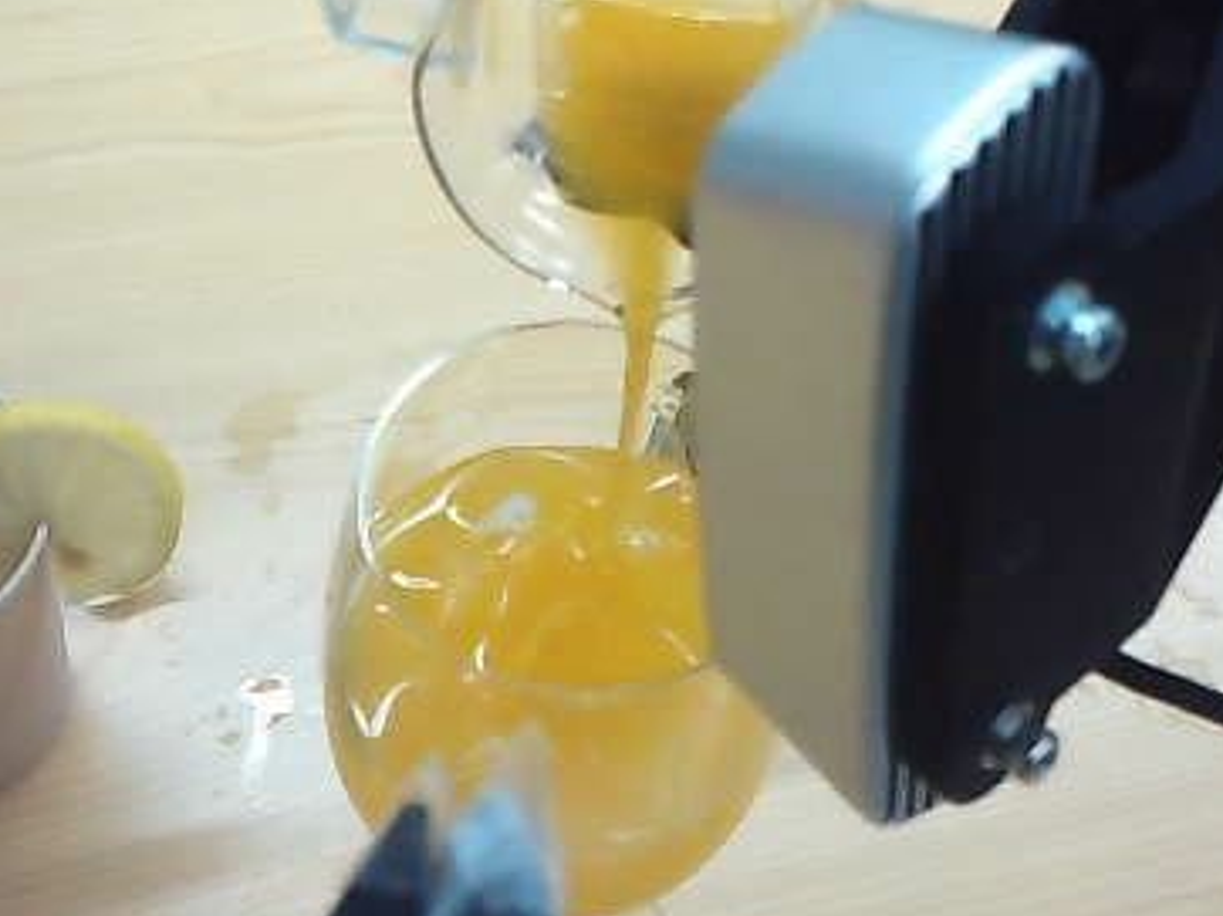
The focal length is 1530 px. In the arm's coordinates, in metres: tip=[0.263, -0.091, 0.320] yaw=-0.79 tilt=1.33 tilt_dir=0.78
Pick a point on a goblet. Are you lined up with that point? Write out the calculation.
Goblet: at (548, 606)
Where the gripper would land, going straight down: below the image
Offset right in the image ~ 0.005 m
Offset up in the image ~ 0.095 m
Image right, in the arm's axes = (cos(yaw), sin(yaw)) = (cos(-0.79), sin(-0.79)) = (0.704, -0.710)
Image up, in the arm's axes = (-sin(yaw), cos(yaw)) = (0.710, 0.704)
Move = offset right * image right + offset up * image up = 0.005 * (0.704, -0.710) + 0.095 * (0.710, 0.704) = (0.071, 0.063) m
Goal = tip + move = (0.263, -0.091) + (0.071, 0.063) = (0.334, -0.028) m
Distance to move = sqrt(0.071**2 + 0.063**2) = 0.095 m
Lined up (within 0.02 m)? 0.095 >= 0.02, so no
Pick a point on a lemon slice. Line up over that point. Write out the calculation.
Lemon slice: at (42, 491)
Where the gripper would land, going straight down: below the image
Offset right in the image ~ -0.106 m
Offset up in the image ~ 0.163 m
Image right, in the arm's axes = (cos(yaw), sin(yaw)) = (cos(-0.79), sin(-0.79)) = (0.704, -0.710)
Image up, in the arm's axes = (-sin(yaw), cos(yaw)) = (0.710, 0.704)
Move = offset right * image right + offset up * image up = -0.106 * (0.704, -0.710) + 0.163 * (0.710, 0.704) = (0.041, 0.190) m
Goal = tip + move = (0.263, -0.091) + (0.041, 0.190) = (0.304, 0.099) m
Distance to move = sqrt(0.041**2 + 0.190**2) = 0.194 m
Lined up before the move (within 0.02 m)? 0.194 >= 0.02, so no
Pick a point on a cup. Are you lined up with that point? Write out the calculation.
Cup: at (613, 65)
Where the gripper would land, going straight down: below the image
Offset right in the image ~ 0.010 m
Offset up in the image ~ 0.120 m
Image right, in the arm's axes = (cos(yaw), sin(yaw)) = (cos(-0.79), sin(-0.79)) = (0.704, -0.710)
Image up, in the arm's axes = (-sin(yaw), cos(yaw)) = (0.710, 0.704)
Move = offset right * image right + offset up * image up = 0.010 * (0.704, -0.710) + 0.120 * (0.710, 0.704) = (0.092, 0.077) m
Goal = tip + move = (0.263, -0.091) + (0.092, 0.077) = (0.355, -0.014) m
Distance to move = sqrt(0.092**2 + 0.077**2) = 0.120 m
Lined up (within 0.02 m)? 0.120 >= 0.02, so no
